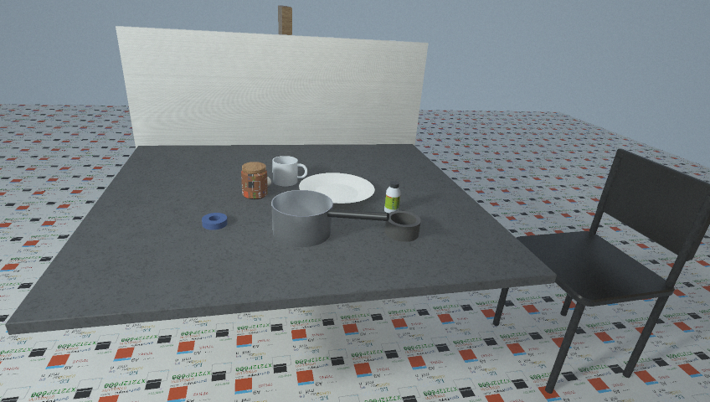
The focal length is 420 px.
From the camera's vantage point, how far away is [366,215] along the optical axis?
1.081 m

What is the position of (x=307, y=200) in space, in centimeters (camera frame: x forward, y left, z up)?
(124.5, 14.2, 0.1)

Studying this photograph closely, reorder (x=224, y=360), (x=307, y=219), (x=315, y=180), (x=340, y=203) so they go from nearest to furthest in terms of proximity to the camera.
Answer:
1. (x=307, y=219)
2. (x=340, y=203)
3. (x=315, y=180)
4. (x=224, y=360)

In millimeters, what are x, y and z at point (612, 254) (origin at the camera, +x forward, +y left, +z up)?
(1702, -1053, -217)

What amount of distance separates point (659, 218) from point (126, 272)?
1.770 meters

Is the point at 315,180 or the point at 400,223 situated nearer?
the point at 400,223

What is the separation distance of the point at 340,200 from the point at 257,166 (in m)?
0.294

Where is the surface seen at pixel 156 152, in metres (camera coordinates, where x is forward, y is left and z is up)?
(1.711, 0.818, 0.201)

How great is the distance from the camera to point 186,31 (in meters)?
1.622

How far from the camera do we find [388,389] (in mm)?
1580

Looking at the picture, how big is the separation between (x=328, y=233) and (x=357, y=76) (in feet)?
3.072

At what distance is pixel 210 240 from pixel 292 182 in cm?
43.9

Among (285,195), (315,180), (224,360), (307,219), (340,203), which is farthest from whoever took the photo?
(224,360)

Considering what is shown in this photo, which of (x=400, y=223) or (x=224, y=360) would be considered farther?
(x=224, y=360)

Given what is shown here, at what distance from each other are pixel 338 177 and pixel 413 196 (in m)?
0.287

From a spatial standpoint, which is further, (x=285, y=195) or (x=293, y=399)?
(x=293, y=399)

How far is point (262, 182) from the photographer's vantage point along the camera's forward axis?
1354 mm

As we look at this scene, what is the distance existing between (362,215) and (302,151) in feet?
2.752

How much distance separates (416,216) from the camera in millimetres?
1231

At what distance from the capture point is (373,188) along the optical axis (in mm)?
1457

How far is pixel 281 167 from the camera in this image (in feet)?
4.767

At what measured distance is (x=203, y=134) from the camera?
1.805 metres

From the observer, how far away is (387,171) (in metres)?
1.687
